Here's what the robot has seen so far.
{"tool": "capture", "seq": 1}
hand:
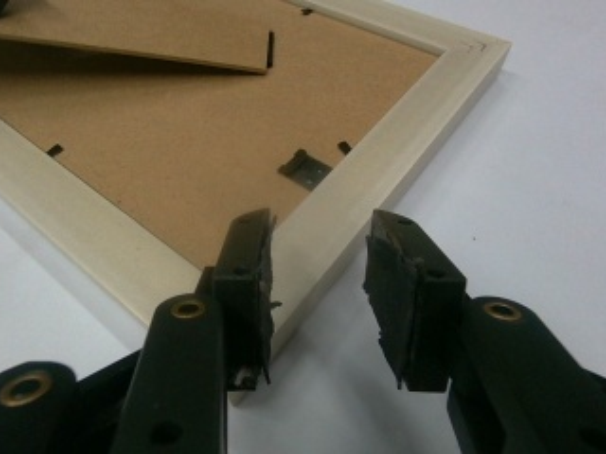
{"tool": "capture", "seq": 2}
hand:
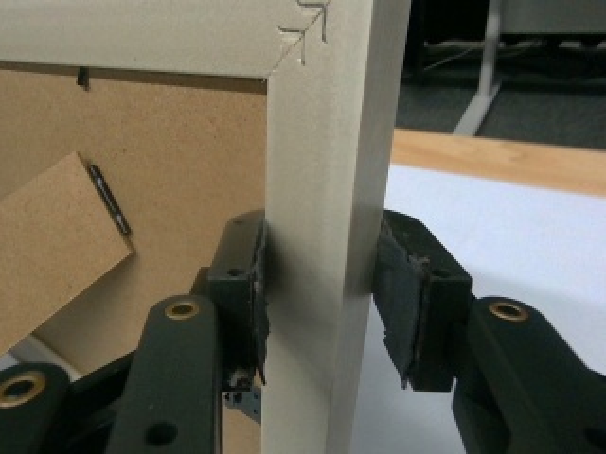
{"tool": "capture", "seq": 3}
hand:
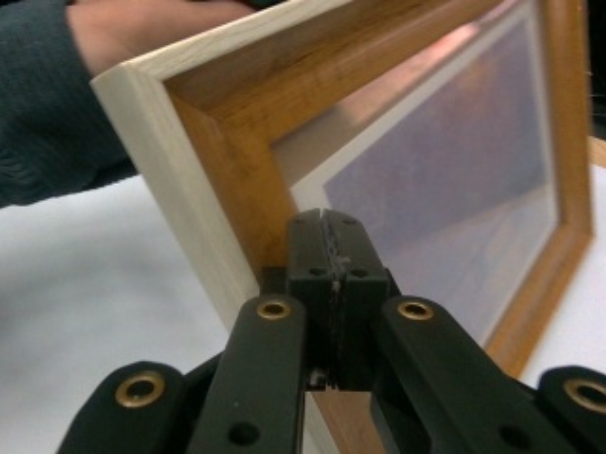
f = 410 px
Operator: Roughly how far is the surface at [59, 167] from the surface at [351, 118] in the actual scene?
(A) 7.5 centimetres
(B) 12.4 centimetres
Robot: B
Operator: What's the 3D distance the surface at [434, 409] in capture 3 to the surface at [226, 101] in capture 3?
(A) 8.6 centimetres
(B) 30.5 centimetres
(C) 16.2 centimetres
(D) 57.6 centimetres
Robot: A
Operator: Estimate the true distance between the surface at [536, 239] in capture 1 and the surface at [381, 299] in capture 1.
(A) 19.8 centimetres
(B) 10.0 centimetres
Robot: B
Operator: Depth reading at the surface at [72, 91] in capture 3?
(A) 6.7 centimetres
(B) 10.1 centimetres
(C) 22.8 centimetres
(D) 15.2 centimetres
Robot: D
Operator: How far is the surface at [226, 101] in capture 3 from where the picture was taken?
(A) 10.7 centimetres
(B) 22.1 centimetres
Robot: A
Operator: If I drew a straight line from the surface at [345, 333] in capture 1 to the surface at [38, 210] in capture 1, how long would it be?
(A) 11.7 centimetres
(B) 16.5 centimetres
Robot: A
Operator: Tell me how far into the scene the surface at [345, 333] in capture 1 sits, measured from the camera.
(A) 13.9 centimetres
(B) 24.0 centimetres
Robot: A
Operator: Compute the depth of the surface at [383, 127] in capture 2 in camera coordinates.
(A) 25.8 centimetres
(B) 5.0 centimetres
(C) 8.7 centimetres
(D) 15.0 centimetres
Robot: C
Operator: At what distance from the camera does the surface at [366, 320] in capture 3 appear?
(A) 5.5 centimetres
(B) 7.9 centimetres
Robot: B
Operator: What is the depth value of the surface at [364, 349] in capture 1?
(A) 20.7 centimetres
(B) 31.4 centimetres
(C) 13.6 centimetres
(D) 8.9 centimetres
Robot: C
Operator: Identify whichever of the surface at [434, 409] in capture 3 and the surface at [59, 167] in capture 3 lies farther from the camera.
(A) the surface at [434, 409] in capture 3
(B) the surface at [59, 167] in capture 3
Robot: B
